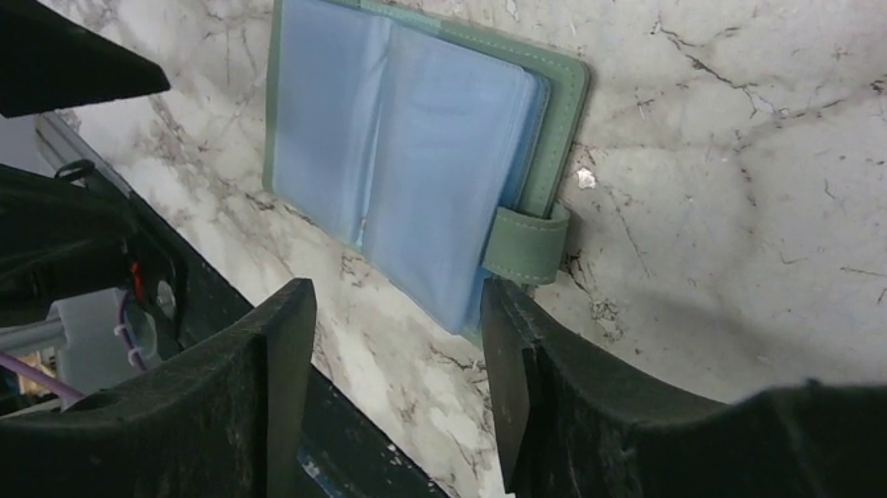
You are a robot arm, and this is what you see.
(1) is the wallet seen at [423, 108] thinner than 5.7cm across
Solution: No.
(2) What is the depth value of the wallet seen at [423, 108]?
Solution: 20cm.
